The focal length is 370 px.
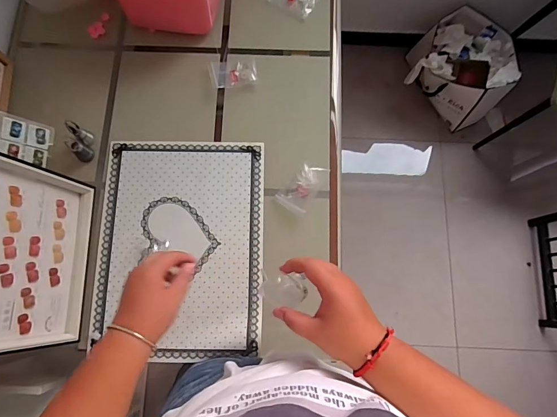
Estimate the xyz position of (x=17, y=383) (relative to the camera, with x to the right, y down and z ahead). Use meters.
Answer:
(-0.543, 0.365, 0.730)

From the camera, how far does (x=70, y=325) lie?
1.955ft

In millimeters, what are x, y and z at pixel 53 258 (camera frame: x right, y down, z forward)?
(-370, 82, 578)

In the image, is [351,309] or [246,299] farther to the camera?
[246,299]

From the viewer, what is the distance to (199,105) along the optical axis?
28.42 inches

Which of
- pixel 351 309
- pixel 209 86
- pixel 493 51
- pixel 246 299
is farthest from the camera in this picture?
pixel 493 51

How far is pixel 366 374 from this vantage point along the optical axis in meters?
0.40

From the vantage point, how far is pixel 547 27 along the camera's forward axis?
1.36m

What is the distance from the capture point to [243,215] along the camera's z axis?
66.8cm

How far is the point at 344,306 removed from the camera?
1.345 feet

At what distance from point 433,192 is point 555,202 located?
546mm

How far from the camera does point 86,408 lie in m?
0.35

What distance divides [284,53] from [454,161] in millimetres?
1005

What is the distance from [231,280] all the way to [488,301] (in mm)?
1103

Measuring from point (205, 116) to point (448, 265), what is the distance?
1103mm

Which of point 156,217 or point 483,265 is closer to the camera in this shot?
point 156,217

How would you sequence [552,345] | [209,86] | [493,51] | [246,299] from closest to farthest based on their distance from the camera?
[246,299]
[209,86]
[493,51]
[552,345]

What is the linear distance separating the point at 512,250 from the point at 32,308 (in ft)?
4.92

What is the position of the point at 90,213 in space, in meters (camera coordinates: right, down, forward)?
(-0.342, 0.010, 0.645)

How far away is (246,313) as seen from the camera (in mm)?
627

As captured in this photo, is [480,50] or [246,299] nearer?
[246,299]

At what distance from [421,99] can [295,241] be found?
1099 mm

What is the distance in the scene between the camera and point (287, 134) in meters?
0.70
